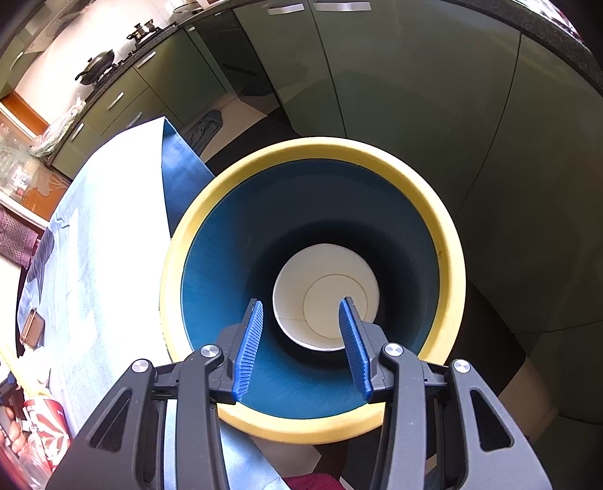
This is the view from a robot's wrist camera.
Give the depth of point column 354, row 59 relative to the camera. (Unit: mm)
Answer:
About 365 millimetres from the camera.
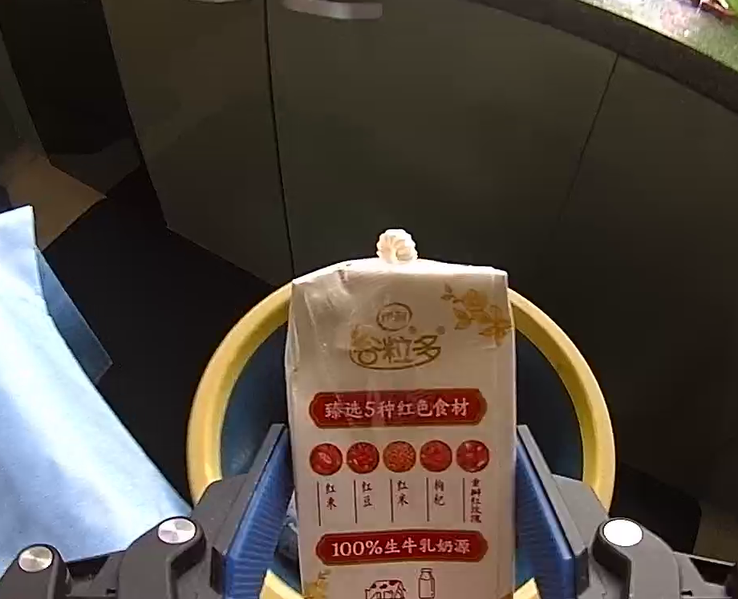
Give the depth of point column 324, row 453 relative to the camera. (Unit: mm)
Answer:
About 106 millimetres from the camera.
